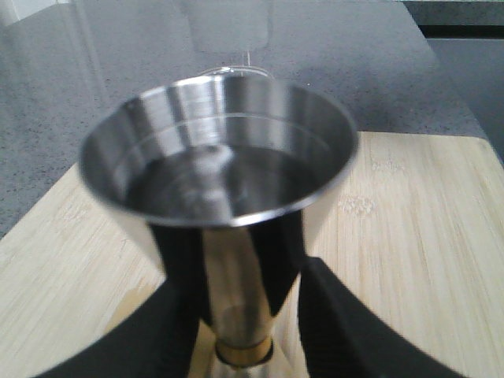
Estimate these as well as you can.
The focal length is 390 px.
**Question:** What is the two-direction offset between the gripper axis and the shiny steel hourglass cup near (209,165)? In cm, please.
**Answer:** left 1.0, up 4.1

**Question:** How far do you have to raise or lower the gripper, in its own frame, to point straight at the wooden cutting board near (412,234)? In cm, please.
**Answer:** down 2.8

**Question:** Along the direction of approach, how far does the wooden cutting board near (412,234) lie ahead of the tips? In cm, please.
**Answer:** 7.9

